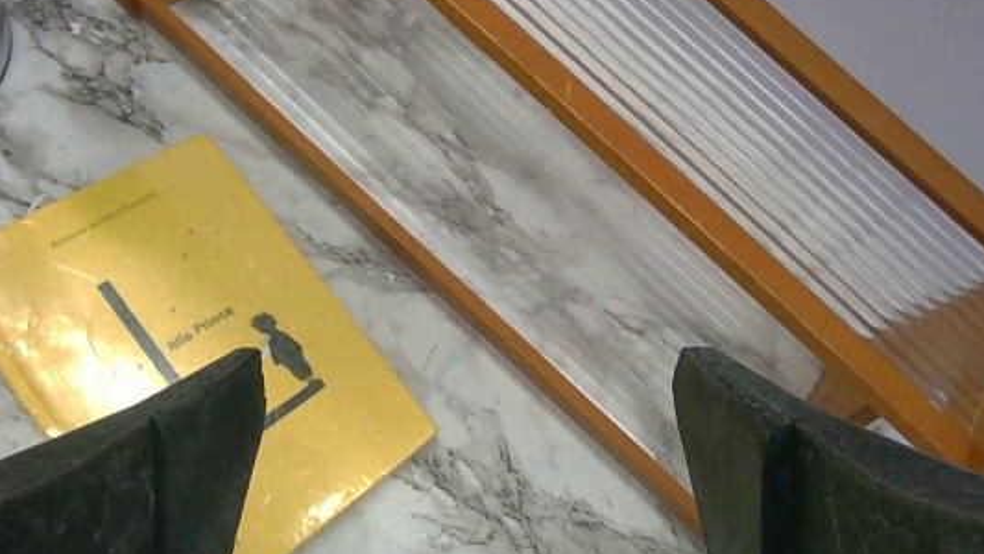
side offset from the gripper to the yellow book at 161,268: 16.8 centimeters to the left
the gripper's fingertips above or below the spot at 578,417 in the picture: above
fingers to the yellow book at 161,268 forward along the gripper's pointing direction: 16.1 centimeters
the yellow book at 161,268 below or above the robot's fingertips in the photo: above
